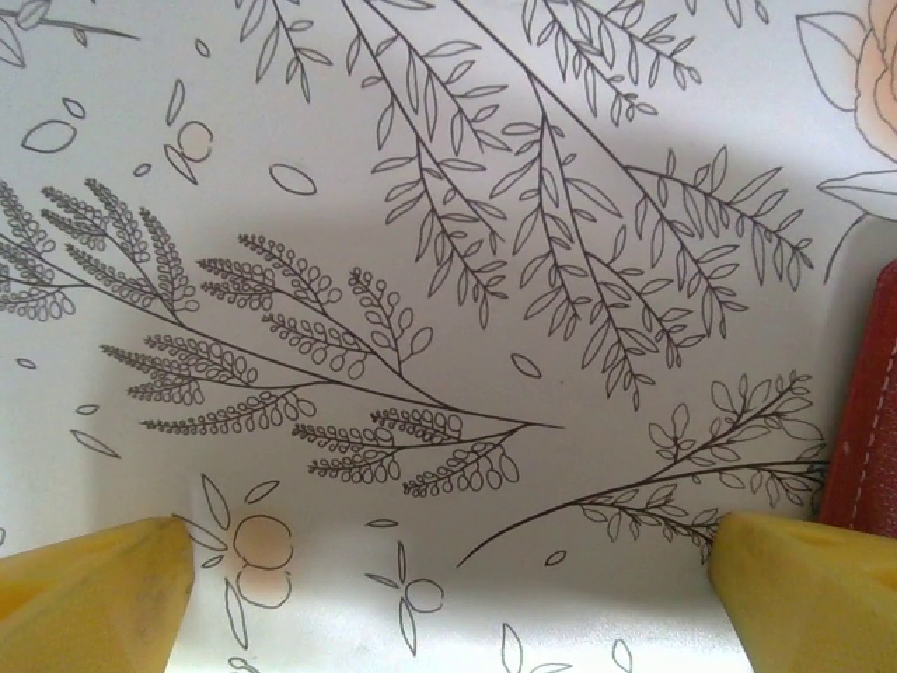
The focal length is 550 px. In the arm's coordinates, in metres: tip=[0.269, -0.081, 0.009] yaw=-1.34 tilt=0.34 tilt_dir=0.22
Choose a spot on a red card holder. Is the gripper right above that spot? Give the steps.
Red card holder: at (861, 484)
Where the gripper would land: (463, 537)
Error right in the picture ≈ 0.061 m
Error up in the picture ≈ 0.011 m
Picture right, in the arm's axes = (cos(yaw), sin(yaw)) = (cos(-1.34), sin(-1.34)) = (0.229, -0.973)
Picture up, in the arm's axes = (-sin(yaw), cos(yaw)) = (0.973, 0.229)
Move = error right × picture right + error up × picture up = 0.061 × (0.229, -0.973) + 0.011 × (0.973, 0.229) = (0.025, -0.057) m
New position = tip + move = (0.269, -0.081) + (0.025, -0.057) = (0.294, -0.138) m
Distance to move = √(0.025² + (-0.057)²) = 0.062 m
Lined up (within 0.02 m)? 0.062 ≥ 0.02, so no
